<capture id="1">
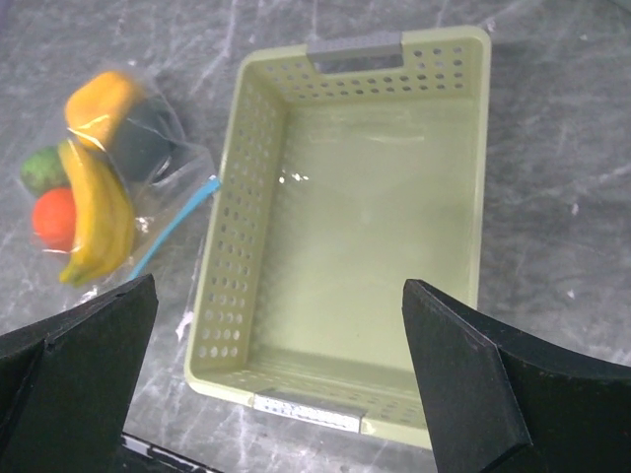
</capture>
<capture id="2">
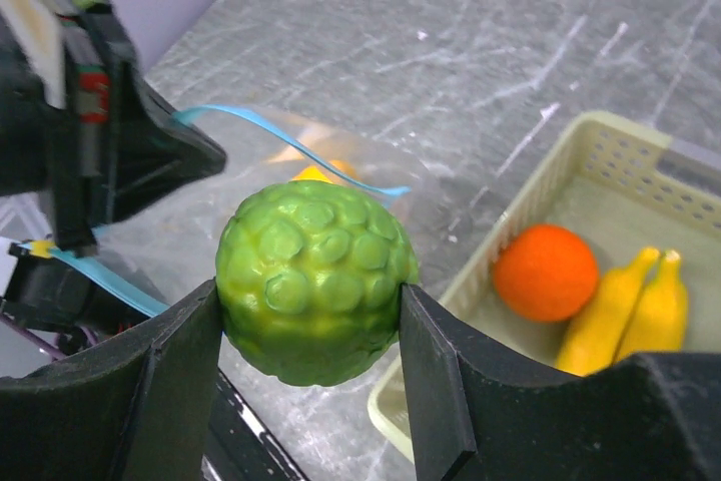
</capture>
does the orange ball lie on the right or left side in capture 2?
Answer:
Right.
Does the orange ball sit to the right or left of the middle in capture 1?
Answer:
Left.
